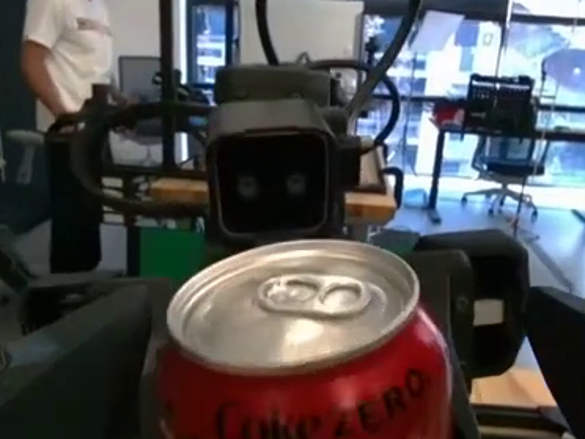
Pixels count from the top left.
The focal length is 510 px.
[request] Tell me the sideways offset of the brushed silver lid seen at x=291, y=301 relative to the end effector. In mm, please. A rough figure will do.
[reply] Something like 13 mm left.
